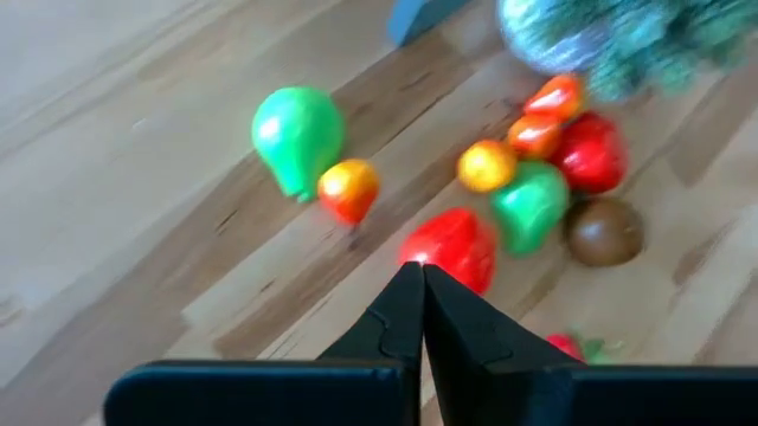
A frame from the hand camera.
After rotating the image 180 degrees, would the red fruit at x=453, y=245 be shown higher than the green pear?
yes
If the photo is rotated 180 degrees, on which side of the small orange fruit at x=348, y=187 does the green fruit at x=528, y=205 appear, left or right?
left
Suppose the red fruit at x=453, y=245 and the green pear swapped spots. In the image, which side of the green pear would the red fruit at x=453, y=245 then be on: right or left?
left
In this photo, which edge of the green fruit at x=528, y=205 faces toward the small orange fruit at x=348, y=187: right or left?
left
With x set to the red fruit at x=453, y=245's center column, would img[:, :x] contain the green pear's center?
yes
